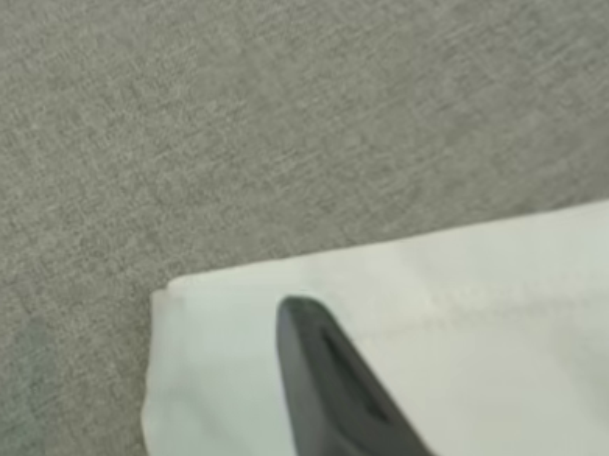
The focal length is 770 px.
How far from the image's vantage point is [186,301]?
0.14m

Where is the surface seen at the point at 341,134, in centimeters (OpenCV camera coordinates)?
(0.7, -1.9, 16.1)

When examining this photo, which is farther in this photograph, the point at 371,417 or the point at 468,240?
the point at 468,240

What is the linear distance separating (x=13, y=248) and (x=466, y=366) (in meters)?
0.09

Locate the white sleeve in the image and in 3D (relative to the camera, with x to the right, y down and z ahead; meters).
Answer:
(586, 364), at (0.049, 0.025, 0.151)

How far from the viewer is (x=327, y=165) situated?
15.8 cm

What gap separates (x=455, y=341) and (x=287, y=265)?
3.3 centimetres

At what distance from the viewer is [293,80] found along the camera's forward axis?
165 millimetres

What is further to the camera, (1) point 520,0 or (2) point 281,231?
(1) point 520,0

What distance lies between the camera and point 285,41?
16.9 centimetres

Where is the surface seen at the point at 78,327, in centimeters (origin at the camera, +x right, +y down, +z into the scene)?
(-4.2, 1.9, 13.8)

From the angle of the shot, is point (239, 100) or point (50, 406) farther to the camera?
point (239, 100)

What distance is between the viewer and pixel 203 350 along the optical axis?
140 millimetres

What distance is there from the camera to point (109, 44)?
0.17 meters

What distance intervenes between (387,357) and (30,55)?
98mm

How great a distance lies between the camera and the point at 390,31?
17.3 centimetres

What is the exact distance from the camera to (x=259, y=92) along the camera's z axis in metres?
0.16
